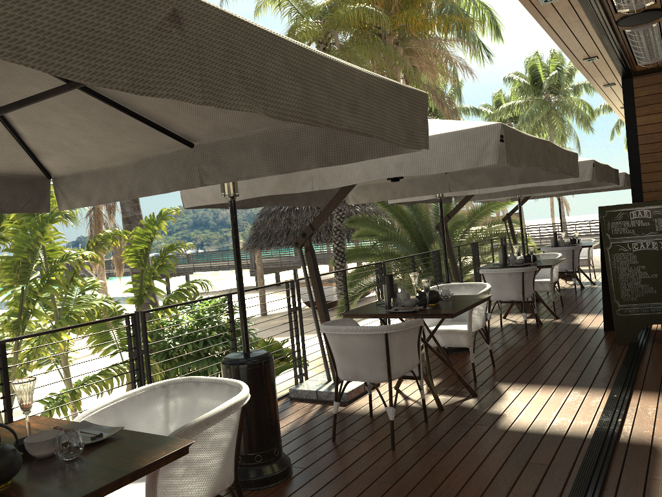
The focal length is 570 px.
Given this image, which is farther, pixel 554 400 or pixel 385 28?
pixel 385 28

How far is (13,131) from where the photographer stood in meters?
2.72

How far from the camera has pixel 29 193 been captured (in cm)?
327

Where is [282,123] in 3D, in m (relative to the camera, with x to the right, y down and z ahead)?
(-0.21, -0.49, 2.46)

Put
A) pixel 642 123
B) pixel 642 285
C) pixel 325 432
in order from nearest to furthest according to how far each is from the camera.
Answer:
pixel 325 432 < pixel 642 285 < pixel 642 123

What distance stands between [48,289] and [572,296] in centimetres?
776

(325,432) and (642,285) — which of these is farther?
(642,285)

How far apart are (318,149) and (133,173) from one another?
3.81ft

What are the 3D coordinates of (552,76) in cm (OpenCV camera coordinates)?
(1640, -1195, 4246)

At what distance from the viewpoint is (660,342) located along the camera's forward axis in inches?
224

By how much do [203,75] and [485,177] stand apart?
4630mm

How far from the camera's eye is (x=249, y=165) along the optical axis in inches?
102

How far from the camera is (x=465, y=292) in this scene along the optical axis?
546 centimetres

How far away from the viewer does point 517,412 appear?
13.3 feet

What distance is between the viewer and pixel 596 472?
117 inches

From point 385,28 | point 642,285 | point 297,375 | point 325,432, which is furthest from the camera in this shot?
point 385,28

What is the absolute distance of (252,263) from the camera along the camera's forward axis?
3891 cm

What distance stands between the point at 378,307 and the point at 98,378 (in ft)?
17.8

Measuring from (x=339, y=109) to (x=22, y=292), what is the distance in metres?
7.47

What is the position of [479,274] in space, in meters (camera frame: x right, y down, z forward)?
(2.50, 0.63, 9.65)

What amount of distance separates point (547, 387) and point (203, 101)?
423cm

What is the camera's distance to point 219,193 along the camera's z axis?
402cm

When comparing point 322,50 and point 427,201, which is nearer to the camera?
point 427,201
